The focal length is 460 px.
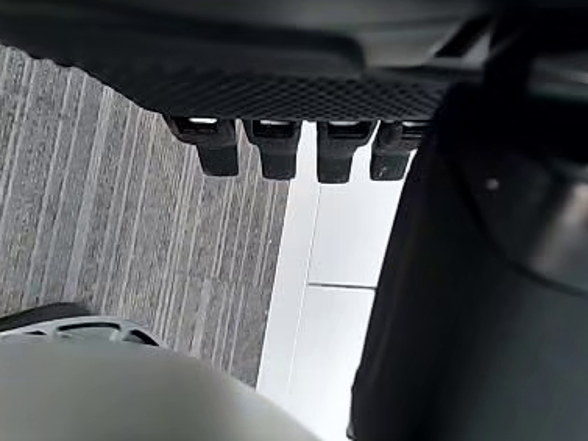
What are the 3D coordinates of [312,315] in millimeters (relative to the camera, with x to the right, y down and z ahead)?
(27, 131, 630)

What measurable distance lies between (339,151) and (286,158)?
0.86 inches

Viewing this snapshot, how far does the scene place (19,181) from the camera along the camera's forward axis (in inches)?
21.94

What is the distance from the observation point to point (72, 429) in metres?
0.064

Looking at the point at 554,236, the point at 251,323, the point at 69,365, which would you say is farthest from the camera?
the point at 251,323

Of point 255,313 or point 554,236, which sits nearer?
point 554,236

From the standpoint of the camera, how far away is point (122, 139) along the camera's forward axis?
0.619m

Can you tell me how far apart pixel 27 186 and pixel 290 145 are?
1.666 feet

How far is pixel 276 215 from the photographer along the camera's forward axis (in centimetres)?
73.2

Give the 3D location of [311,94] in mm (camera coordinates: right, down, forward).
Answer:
(3, -22, 84)

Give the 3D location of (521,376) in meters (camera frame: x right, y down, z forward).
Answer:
(0.024, 0.017, 0.047)

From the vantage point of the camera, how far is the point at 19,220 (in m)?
0.554

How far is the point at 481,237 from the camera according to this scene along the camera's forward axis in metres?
0.046

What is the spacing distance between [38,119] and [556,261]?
631mm

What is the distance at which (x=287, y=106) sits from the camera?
90 millimetres

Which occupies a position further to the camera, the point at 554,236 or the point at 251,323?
the point at 251,323

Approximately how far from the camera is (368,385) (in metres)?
0.060

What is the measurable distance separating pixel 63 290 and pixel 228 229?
0.751 feet

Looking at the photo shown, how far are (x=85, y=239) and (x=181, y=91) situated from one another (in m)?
0.559

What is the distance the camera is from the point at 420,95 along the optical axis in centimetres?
7.7

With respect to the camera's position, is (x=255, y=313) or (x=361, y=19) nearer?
(x=361, y=19)

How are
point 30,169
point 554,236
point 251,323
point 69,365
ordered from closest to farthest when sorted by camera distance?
point 554,236, point 69,365, point 30,169, point 251,323

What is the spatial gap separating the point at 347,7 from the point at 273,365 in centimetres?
67.3
